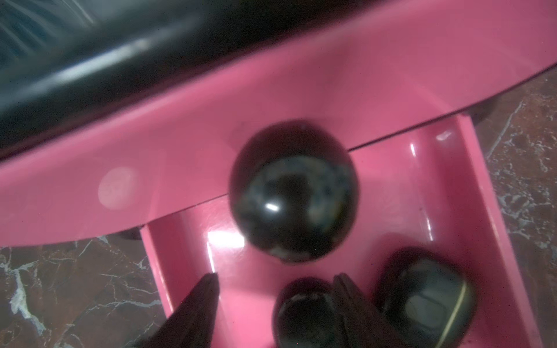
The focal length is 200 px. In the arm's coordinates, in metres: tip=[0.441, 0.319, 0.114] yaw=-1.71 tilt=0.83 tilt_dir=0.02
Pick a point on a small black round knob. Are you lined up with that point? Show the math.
Small black round knob: pixel (304, 308)
Where the gripper would land if lowered straight down: (284, 273)
Gap right in the picture ≈ 0.013 m
Gap up in the picture ≈ -0.015 m
Picture right, in the arm's axes = (cos(yaw), sin(yaw)) = (cos(-1.71), sin(-1.71)) = (-0.139, -0.990)
Picture up, in the arm's axes = (-sin(yaw), cos(yaw)) = (0.990, -0.139)
Move = gap right · picture right + gap up · picture up = 0.013 · (-0.139, -0.990) + (-0.015) · (0.990, -0.139) = (-0.017, -0.011) m
New position = tip + move = (0.441, 0.319) + (-0.017, -0.011) = (0.424, 0.308) m
Distance to move = √((-0.017)² + (-0.011)²) = 0.02025 m
Lined up (within 0.02 m)? 0.02025 ≥ 0.02, so no
